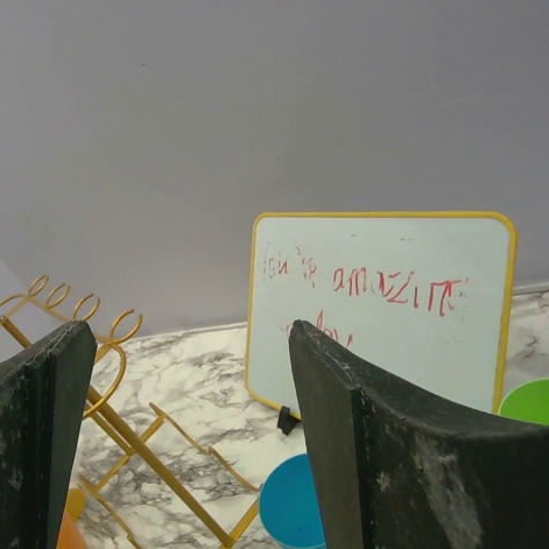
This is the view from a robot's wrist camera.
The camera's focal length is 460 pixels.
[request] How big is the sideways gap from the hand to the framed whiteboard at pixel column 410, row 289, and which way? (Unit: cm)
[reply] Right by 23.0 centimeters.
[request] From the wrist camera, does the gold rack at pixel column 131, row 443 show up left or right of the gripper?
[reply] Left.
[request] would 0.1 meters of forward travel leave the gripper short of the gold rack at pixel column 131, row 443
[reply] No.
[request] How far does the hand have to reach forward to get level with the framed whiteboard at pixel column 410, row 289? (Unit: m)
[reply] Roughly 0.224 meters.
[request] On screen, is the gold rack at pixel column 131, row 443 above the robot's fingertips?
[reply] No.
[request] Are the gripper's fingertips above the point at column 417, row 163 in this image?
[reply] No.
